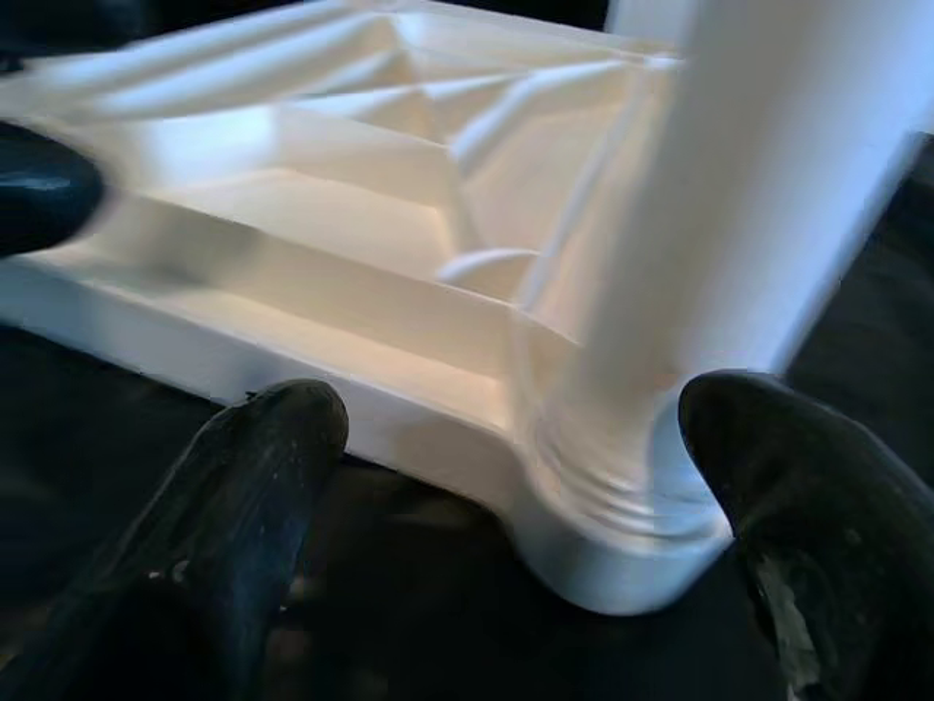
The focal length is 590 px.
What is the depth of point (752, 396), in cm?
8.3
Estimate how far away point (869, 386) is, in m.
0.226
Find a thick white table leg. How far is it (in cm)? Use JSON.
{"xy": [803, 98], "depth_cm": 8.1}
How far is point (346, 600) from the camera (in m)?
0.129
